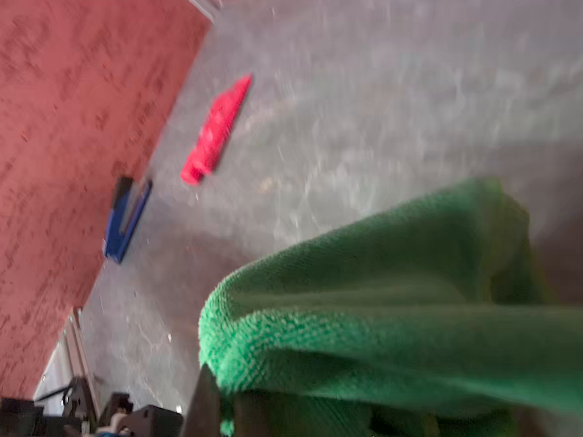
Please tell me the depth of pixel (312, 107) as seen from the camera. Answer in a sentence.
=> Its depth is about 36.5 cm.
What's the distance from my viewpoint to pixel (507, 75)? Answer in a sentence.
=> The depth is 24.8 cm.
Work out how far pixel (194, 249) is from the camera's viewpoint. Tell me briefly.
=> About 42.3 cm.
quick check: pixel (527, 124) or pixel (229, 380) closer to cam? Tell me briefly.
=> pixel (229, 380)
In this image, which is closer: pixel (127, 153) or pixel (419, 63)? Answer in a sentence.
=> It's pixel (419, 63).
